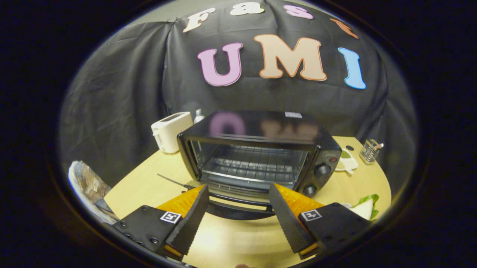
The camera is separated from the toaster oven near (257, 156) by 39.7 cm.
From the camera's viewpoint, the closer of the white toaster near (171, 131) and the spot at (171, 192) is the spot at (171, 192).
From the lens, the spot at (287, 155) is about 38.0 cm away.
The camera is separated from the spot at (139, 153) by 63.1 cm.
